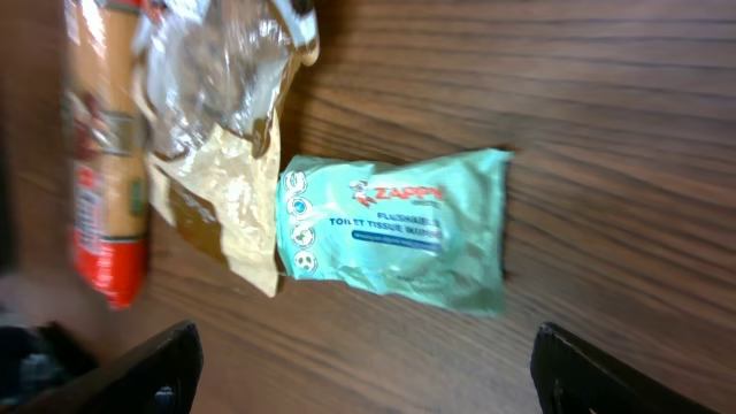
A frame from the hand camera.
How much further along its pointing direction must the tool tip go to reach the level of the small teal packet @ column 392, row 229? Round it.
about 9cm
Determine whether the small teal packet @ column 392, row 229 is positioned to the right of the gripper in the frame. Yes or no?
yes
